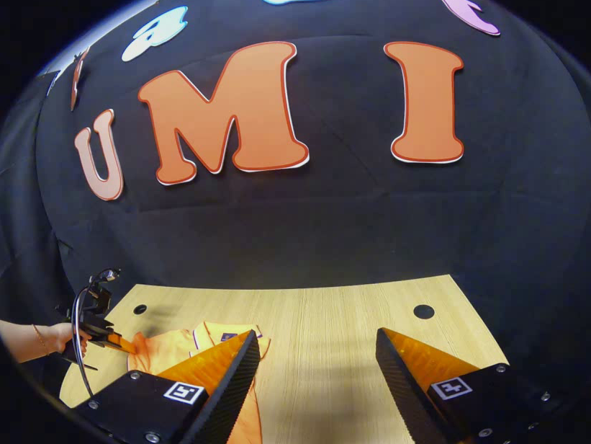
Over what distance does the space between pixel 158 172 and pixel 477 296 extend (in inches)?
42.22

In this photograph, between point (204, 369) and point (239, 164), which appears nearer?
point (204, 369)

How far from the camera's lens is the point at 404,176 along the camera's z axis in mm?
433

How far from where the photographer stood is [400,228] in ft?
1.649

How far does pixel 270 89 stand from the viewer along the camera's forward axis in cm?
36.3

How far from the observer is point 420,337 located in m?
0.404

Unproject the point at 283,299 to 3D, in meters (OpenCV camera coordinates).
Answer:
(-0.035, 0.246, 0.616)

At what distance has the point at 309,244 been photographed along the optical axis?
552mm

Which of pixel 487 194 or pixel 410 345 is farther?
pixel 487 194

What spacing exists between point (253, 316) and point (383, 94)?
2.135 ft

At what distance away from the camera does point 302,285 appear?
0.636 metres

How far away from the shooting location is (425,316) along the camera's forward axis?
466 mm

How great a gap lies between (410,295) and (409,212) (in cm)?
27.4

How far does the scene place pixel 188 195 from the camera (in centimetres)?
50.1

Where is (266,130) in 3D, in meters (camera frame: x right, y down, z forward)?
(-0.057, -0.199, 0.408)

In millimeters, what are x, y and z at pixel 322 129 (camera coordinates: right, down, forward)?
(48, -198, 400)

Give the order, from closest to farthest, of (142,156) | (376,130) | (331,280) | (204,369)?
(204,369) → (376,130) → (142,156) → (331,280)

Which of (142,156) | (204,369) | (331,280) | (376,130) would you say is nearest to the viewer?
(204,369)

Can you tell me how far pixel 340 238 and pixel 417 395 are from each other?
0.479 metres

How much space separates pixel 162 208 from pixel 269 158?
0.320 metres

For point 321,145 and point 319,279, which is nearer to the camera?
point 321,145

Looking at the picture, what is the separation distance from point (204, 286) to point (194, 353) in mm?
279

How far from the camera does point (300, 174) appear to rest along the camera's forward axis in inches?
17.90
